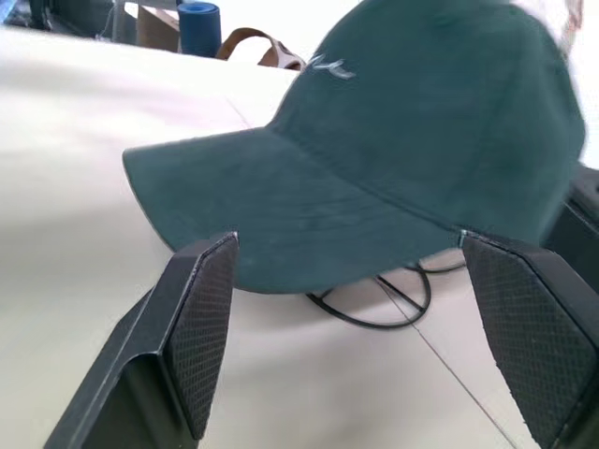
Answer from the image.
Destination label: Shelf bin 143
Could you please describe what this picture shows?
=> A dark green cap with a small light emblem sits above a pale tabletop with black wire loops beneath it, seen between two dark textured gripper fingers, with a blue cylindrical object and other items in the background.
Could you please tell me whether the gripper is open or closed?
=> The gripper is open.
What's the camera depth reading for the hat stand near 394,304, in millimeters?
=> 282 mm
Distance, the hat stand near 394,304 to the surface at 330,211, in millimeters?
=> 114 mm
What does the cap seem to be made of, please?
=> Green fabric
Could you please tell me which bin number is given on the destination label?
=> The label gives bin number 143.
